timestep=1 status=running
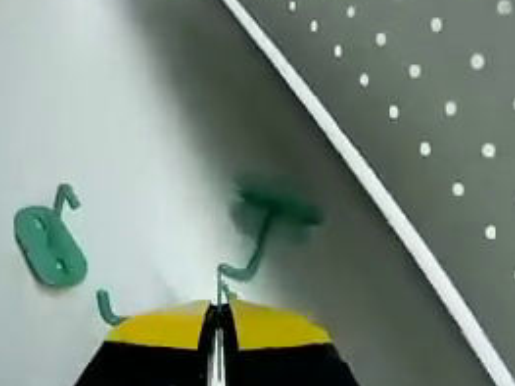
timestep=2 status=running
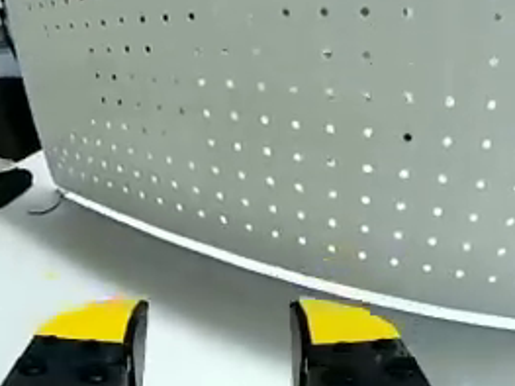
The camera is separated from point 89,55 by 35.3 cm.
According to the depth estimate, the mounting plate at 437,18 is 19.8 cm from the camera.
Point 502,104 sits 20.4 cm from the camera.
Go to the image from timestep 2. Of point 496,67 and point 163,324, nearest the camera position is point 496,67.
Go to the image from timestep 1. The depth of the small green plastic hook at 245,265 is 19.1 cm.
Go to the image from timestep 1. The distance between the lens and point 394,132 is 20.2 cm.
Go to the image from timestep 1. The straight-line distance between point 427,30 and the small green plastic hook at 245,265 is 13.3 cm.
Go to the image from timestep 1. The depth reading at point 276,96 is 26.4 cm.
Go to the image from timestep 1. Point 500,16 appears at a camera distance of 12.8 cm.
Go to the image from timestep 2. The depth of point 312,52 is 24.6 cm.
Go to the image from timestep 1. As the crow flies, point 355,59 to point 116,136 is 13.8 cm.
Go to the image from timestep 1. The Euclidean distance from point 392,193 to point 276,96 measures 9.9 cm.
